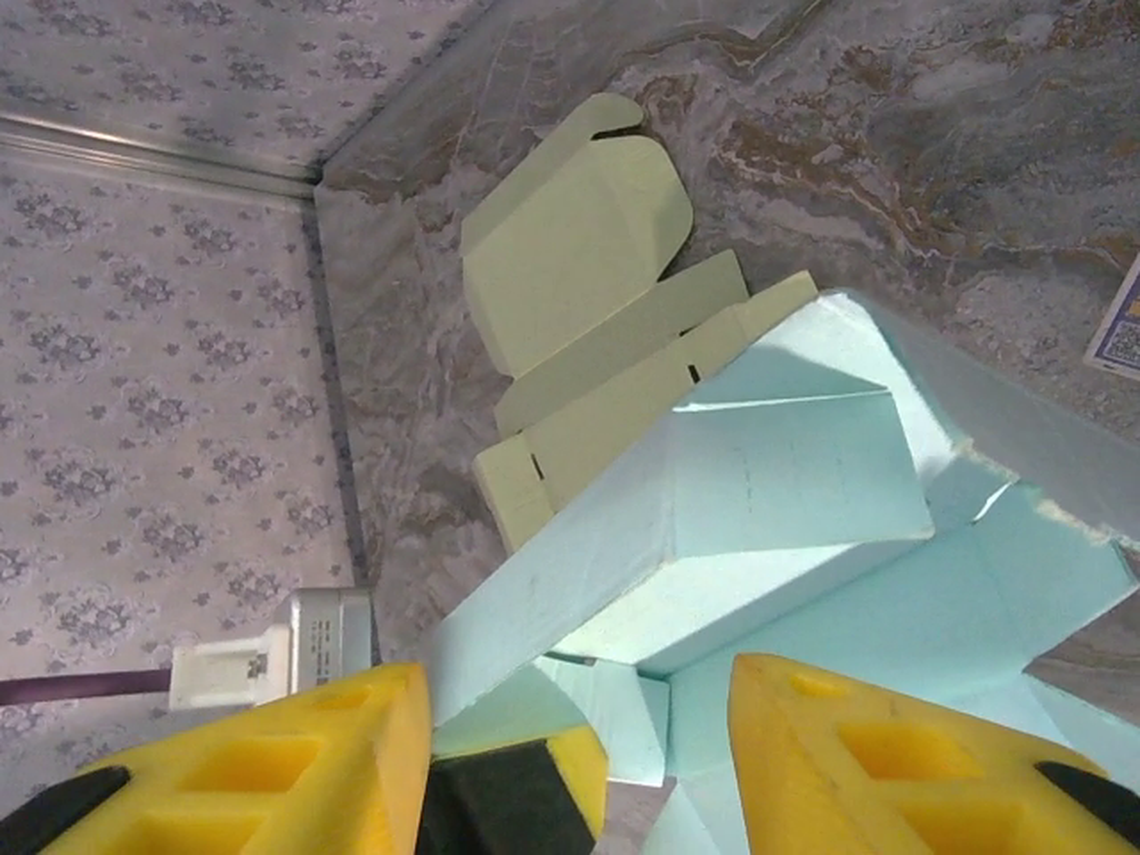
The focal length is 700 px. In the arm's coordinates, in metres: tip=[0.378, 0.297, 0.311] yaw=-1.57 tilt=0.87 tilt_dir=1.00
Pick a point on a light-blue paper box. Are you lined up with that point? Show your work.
Light-blue paper box: at (857, 506)
Spot straight below the gripper: (932, 545)
Offset right in the image ≈ 0.012 m (as if seen from straight overhead; perspective puts the point's pixel left of the landing spot)
Offset up in the image ≈ 0.020 m
Image right, in the arm's axes = (cos(yaw), sin(yaw)) = (cos(-1.57), sin(-1.57)) = (0.001, -1.000)
Image up, in the arm's axes = (-sin(yaw), cos(yaw)) = (1.000, 0.001)
Move = offset right × image right + offset up × image up = 0.012 × (0.001, -1.000) + 0.020 × (1.000, 0.001) = (0.020, -0.012) m
Goal = tip + move = (0.378, 0.297) + (0.020, -0.012) = (0.398, 0.285) m
Distance to move = √(0.020² + (-0.012)²) = 0.023 m
Lined up (within 0.02 m)? 0.023 ≥ 0.02, so no
